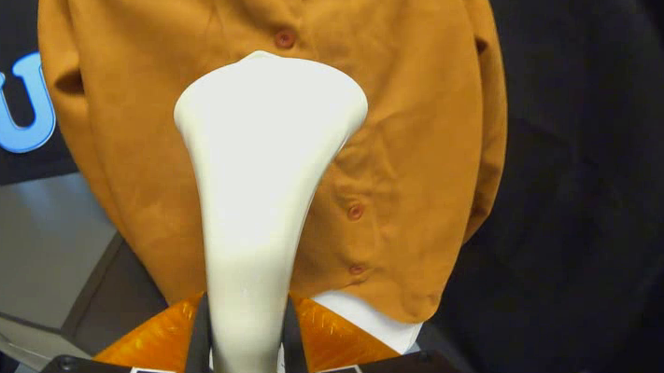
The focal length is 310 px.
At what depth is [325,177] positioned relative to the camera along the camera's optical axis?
27.1 cm

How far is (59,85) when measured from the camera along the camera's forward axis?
174 millimetres

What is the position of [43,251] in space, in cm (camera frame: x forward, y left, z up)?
(20.8, 29.3, -8.9)

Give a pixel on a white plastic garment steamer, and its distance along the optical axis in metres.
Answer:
(259, 193), 0.122 metres

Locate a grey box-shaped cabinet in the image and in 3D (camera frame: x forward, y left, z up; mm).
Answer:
(34, 268), at (182, 280, -104)

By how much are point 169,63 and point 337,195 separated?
0.644ft

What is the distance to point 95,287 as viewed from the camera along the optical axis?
0.188 meters

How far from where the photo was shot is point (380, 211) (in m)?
0.297

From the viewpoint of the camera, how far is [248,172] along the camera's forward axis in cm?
12.3

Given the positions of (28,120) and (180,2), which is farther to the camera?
(28,120)

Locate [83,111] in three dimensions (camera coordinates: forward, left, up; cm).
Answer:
(19.7, 21.6, 7.7)

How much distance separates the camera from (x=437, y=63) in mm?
245

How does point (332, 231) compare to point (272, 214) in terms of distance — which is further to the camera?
point (332, 231)

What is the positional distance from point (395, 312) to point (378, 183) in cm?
19.6

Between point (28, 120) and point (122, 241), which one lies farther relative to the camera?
point (28, 120)

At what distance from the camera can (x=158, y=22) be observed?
0.181 metres

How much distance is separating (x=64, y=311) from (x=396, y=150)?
0.319m

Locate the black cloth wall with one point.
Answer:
[567,100]

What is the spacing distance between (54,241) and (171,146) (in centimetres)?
19.5

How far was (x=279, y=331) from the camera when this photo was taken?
0.380 ft
